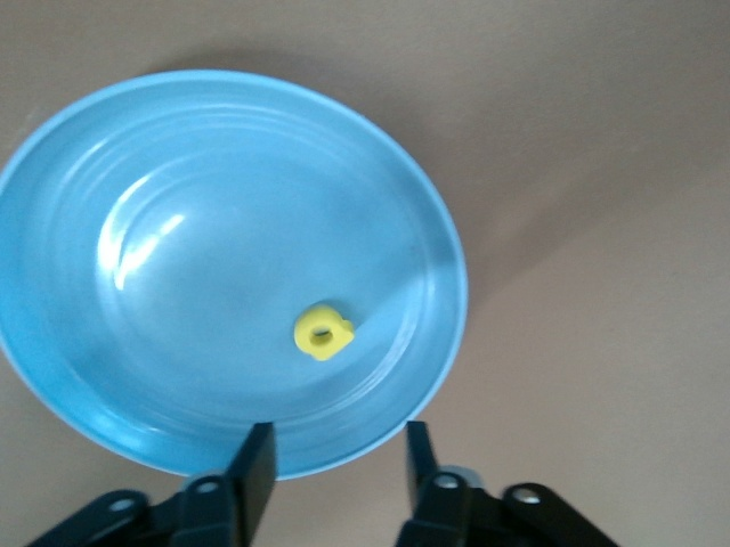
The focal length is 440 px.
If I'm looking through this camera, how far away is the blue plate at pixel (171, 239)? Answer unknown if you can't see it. The depth is 19 cm.
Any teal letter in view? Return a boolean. False
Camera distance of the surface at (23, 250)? It's roughly 17 cm from the lens.
